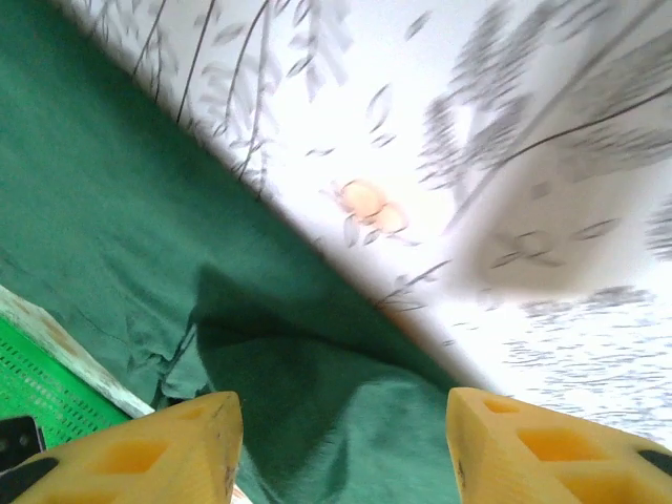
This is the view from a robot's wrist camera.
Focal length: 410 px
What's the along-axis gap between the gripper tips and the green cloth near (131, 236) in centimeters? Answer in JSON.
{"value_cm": 6.2}

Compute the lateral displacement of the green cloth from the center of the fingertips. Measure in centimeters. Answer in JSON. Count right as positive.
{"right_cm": -7.3}

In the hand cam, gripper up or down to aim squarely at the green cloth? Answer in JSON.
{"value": "up"}

